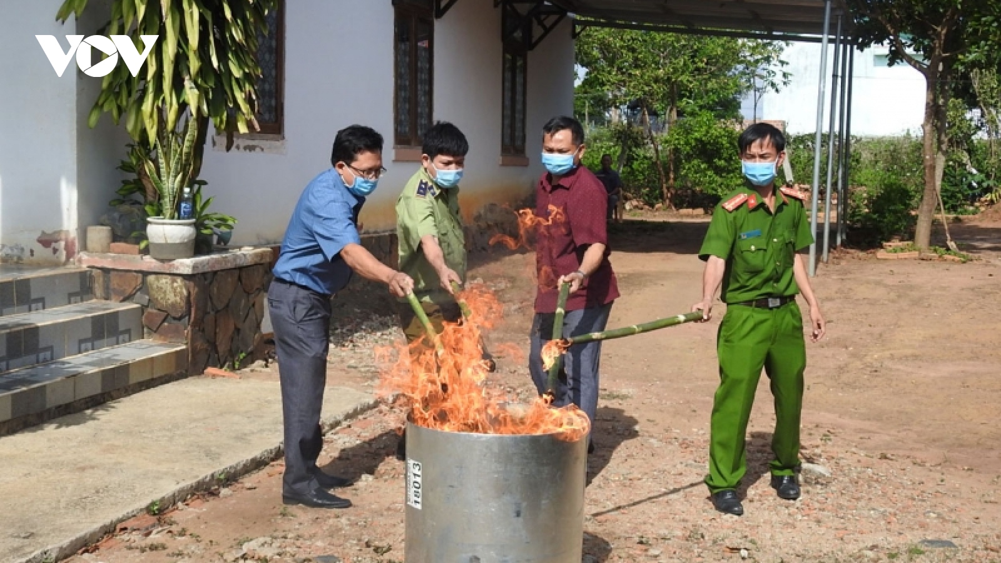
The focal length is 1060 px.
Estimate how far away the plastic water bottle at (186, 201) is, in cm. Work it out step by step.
Endpoints: (185, 186), (185, 219)
Real size ≈ 22.0 cm
Size in the image = 219 − 186 = 33 px
Distance from the camera = focal length × real size / size in the image = 1060 × 22.0 / 33 = 706.7 cm
